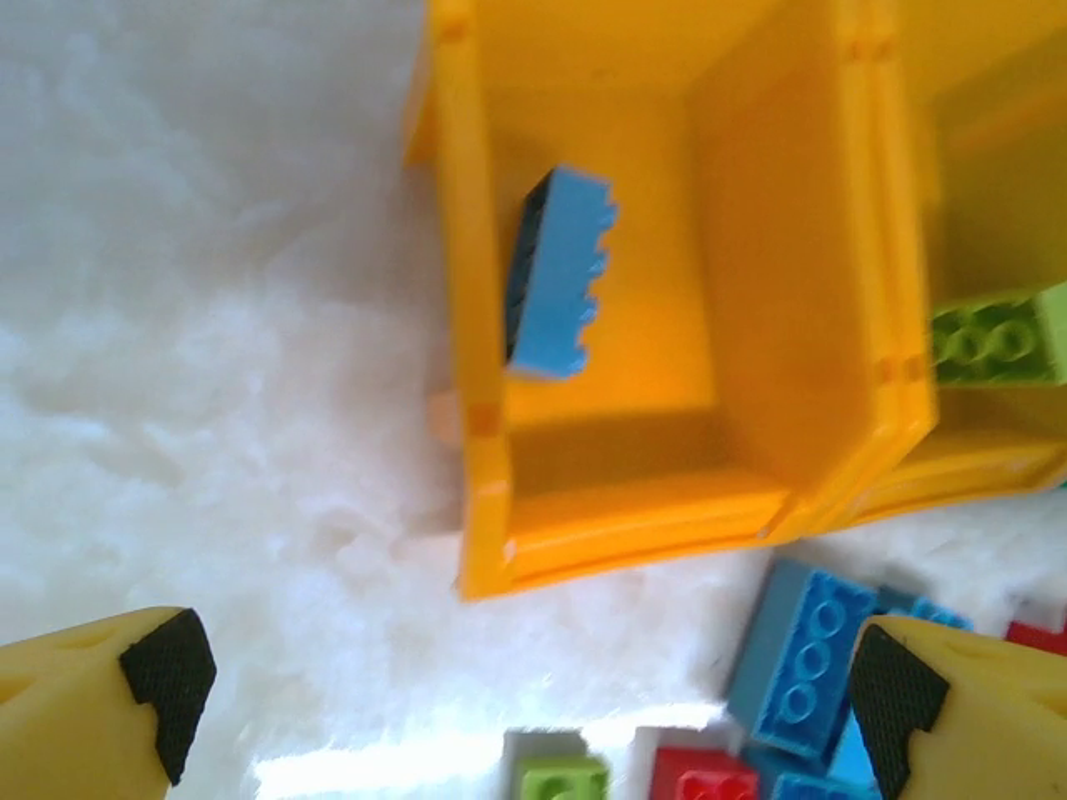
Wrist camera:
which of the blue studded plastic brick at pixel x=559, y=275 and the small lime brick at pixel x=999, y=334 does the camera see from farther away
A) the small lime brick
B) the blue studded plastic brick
A) the small lime brick
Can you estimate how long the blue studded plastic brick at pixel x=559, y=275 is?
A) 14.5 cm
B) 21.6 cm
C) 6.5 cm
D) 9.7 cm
C) 6.5 cm
